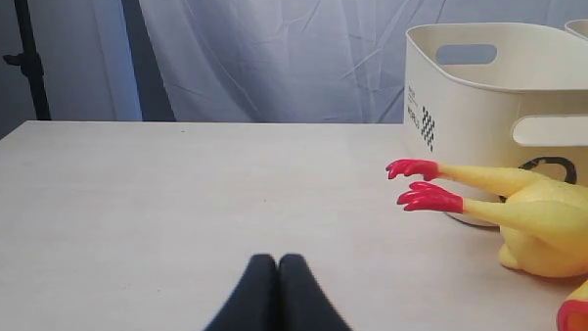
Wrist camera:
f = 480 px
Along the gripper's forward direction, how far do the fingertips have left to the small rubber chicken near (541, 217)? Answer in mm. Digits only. 216
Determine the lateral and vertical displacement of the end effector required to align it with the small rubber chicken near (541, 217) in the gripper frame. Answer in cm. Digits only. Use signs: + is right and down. 19, 9
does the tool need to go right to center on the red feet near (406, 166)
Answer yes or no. yes
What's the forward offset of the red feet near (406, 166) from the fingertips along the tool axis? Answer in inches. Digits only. 10
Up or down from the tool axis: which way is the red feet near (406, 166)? down
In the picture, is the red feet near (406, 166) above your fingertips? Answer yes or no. yes
